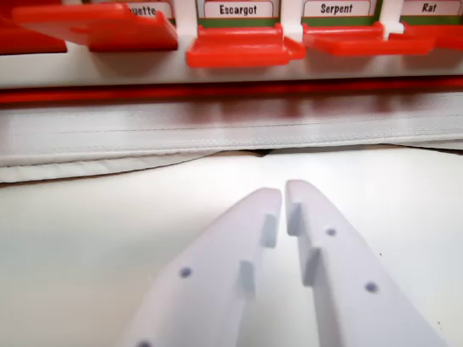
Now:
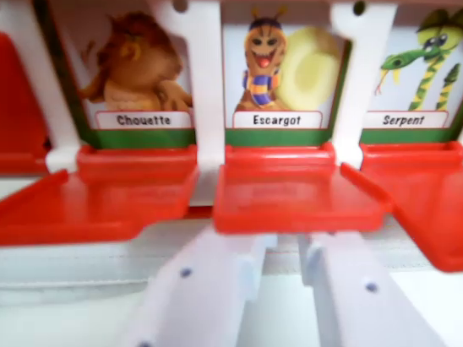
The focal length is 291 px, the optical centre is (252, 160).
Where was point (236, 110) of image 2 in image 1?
[206, 0]
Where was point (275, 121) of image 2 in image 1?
[236, 11]
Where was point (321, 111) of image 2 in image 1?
[272, 1]
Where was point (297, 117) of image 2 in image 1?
[254, 7]
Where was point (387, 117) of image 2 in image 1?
[323, 6]
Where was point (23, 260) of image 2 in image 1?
[43, 135]
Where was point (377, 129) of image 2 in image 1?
[317, 17]
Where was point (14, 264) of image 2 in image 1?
[36, 138]
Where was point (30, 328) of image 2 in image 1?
[47, 204]
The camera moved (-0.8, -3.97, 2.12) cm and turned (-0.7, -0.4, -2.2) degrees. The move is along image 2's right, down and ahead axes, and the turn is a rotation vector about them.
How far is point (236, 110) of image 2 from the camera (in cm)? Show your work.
In image 1: (206, 0)
Lens distortion: small
With the camera's turn undone = (206, 0) rotated by (0.7, 0.4, 2.2) degrees = (214, -6)
Parallax in y = -6 - 110 = -116 px
Pixels from centre = -6 - 160 = -166 px
Depth = (focal length * move down - pixels from centre * move ahead) / parallax = (291 * (-3.97) - (-166) * 2.12) / (-116) = (-1155.27 - (-351.92)) / (-116) = -803.35 / (-116) = 6.9 cm
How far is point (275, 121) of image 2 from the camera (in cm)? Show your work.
In image 1: (236, 11)
Lens distortion: small
With the camera's turn undone = (236, 11) rotated by (0.7, 0.4, 2.2) degrees = (244, 6)
Parallax in y = 6 - 121 = -115 px
Pixels from centre = 6 - 160 = -154 px
Depth = (focal length * move down - pixels from centre * move ahead) / parallax = (291 * (-3.97) - (-154) * 2.12) / (-115) = (-1155.27 - (-326.48)) / (-115) = -828.79 / (-115) = 7.2 cm
